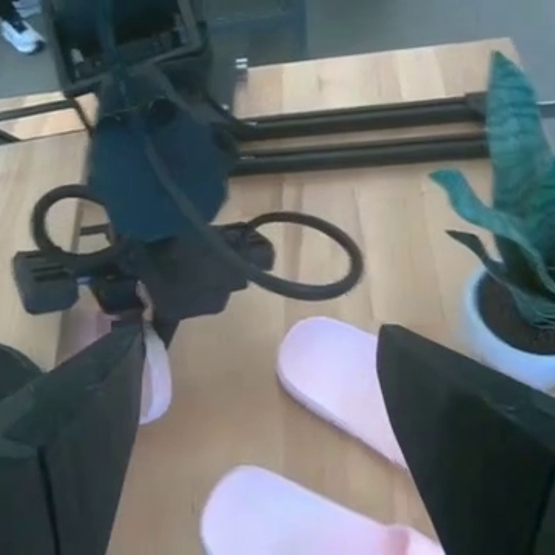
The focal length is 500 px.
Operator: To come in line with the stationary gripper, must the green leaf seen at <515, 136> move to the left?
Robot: yes
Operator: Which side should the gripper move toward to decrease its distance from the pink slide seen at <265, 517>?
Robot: right
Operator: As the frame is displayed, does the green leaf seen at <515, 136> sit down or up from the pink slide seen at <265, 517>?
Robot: up
